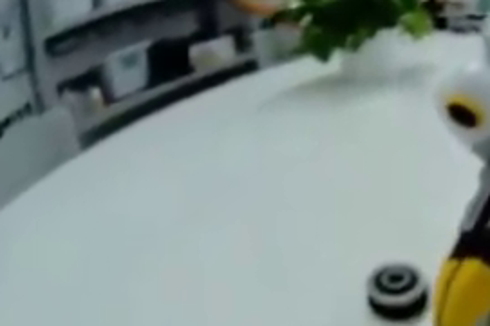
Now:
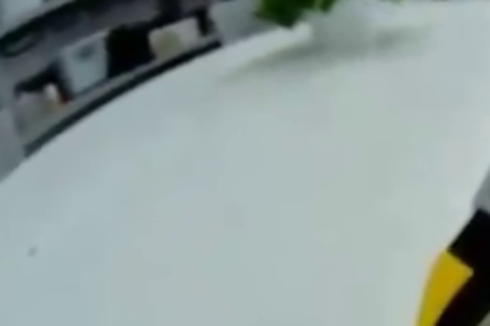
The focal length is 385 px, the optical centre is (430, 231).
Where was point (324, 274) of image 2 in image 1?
[345, 227]
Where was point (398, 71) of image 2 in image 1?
[409, 104]
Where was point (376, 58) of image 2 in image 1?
[394, 92]
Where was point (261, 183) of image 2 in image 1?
[305, 178]
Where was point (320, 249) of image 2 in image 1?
[344, 214]
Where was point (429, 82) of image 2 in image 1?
[431, 114]
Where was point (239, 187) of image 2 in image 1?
[290, 179]
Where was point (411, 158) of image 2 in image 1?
[407, 167]
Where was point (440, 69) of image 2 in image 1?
hidden
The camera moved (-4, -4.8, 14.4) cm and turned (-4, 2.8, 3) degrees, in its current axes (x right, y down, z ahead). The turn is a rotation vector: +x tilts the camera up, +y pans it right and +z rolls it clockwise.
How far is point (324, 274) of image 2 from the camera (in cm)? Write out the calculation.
Match in image 1: (345, 227)
Lens distortion: small
Corrected for the turn = (345, 227) rotated by (4, -2.8, -3) degrees = (324, 205)
Parallax in y = 205 − 274 = -69 px
Pixels from centre = 205 − 231 = -26 px
Depth = (focal length × move down − pixels from centre × move ahead) ÷ parallax = (385 × (-4.8) − (-26) × 14.4) ÷ (-69) = (-1848 − (-374.4)) ÷ (-69) = -1473.6 ÷ (-69) = 21.4 cm
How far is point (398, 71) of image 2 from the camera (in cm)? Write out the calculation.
Match in image 1: (409, 104)
Lens distortion: too large to triangulate
Estimated depth ≈ 51.6 cm
